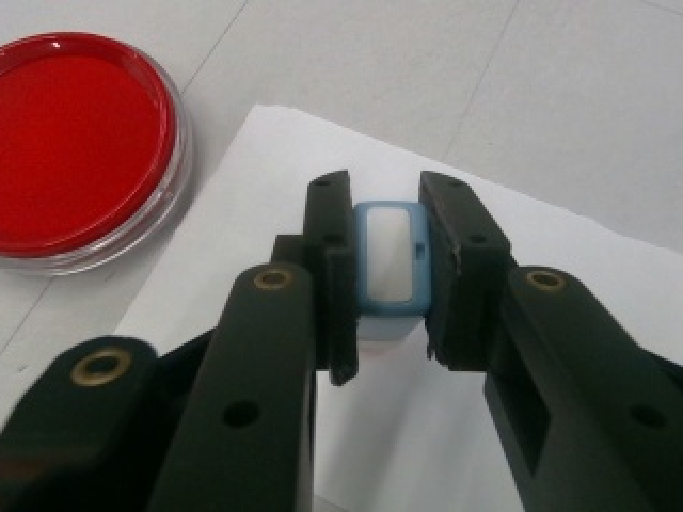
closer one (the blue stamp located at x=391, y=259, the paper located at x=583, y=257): The blue stamp.
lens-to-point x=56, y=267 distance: 136 mm.
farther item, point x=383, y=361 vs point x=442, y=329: Point x=383, y=361.
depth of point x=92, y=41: 148 mm.
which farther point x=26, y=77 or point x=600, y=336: Point x=26, y=77.
